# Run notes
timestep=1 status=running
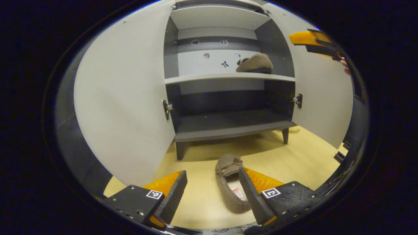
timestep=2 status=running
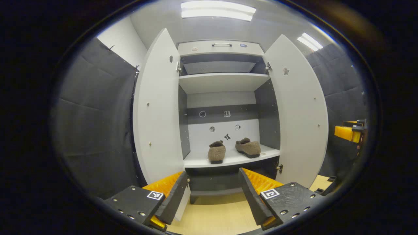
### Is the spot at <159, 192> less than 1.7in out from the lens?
No.

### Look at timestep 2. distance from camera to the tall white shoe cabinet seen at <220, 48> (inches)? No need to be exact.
18

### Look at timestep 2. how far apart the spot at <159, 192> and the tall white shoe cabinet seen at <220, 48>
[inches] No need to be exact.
27

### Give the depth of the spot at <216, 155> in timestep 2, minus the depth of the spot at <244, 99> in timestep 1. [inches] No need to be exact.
-6

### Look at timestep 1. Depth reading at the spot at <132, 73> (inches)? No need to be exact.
5

